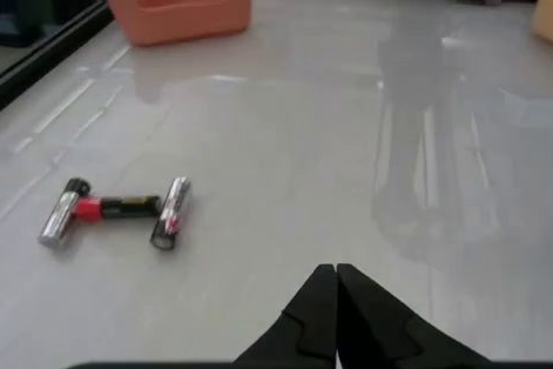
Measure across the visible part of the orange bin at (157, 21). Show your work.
True span ≈ 13.0 cm
Opposite edges: (119, 22), (249, 22)
Span in the image = 249 − 119 = 130 px
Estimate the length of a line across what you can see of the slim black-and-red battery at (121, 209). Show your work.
True span ≈ 5.1 cm
Opposite edges: (75, 209), (160, 209)
Span in the image = 160 − 75 = 85 px
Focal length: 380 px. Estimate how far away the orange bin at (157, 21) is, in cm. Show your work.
Distance from the camera = focal length × true span / span in the image = 380 × 13.0 / 130 = 38.0 cm
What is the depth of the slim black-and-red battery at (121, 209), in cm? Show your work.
Distance from the camera = focal length × true span / span in the image = 380 × 5.1 / 85 = 22.8 cm
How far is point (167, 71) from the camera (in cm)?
36.2
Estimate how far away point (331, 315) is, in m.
0.073
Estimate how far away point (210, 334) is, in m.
0.189
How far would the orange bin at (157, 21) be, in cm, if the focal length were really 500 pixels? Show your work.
Distance from the camera = focal length × true span / span in the image = 500 × 13.0 / 130 = 50.0 cm
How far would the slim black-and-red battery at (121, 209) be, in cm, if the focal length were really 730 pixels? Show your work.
Distance from the camera = focal length × true span / span in the image = 730 × 5.1 / 85 = 43.8 cm
